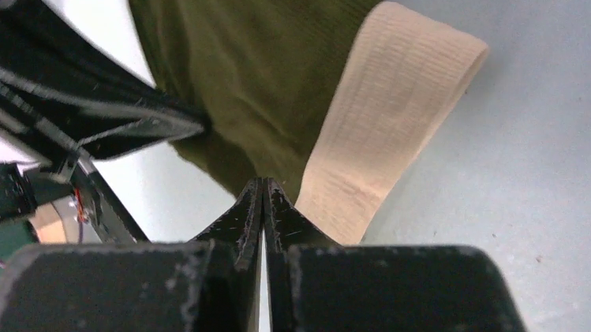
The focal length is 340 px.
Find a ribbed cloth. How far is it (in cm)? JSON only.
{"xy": [416, 59], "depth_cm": 10.8}
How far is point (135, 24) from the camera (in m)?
0.250
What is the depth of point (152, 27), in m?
0.237
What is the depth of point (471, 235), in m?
0.126
